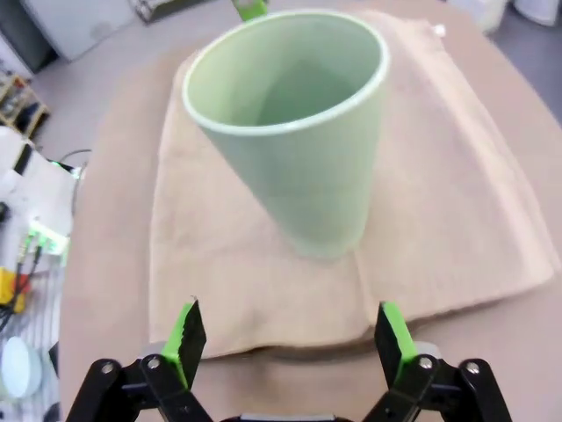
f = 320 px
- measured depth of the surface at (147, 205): 12.3 in
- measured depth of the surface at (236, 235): 10.2 in
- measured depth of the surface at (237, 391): 8.3 in
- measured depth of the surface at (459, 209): 8.6 in
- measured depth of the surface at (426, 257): 8.3 in
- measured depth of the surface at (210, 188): 11.3 in
